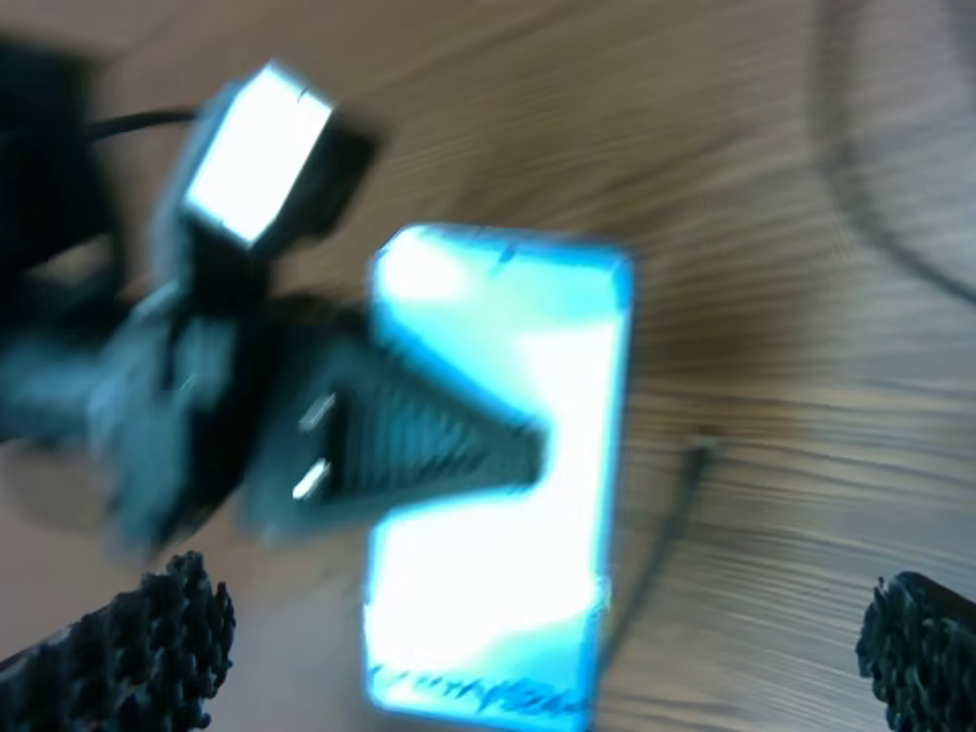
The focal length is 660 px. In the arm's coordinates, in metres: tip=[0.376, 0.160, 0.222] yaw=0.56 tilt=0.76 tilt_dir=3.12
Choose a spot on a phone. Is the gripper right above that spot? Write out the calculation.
Phone: at (499, 301)
Spot straight below the gripper: (908, 431)
Error right in the image ≈ -0.076 m
Error up in the image ≈ 0.049 m
Image right, in the arm's axes = (cos(yaw), sin(yaw)) = (cos(0.56), sin(0.56)) = (0.847, 0.531)
Image up, in the arm's axes = (-sin(yaw), cos(yaw)) = (-0.531, 0.847)
Move = error right · image right + error up · image up = -0.076 · (0.847, 0.531) + 0.049 · (-0.531, 0.847) = (-0.090, 0.001) m
New position = tip + move = (0.376, 0.160) + (-0.090, 0.001) = (0.286, 0.161) m
Distance to move = √((-0.090)² + 0.001²) = 0.090 m
Lined up (within 0.02 m)? 0.090 ≥ 0.02, so no
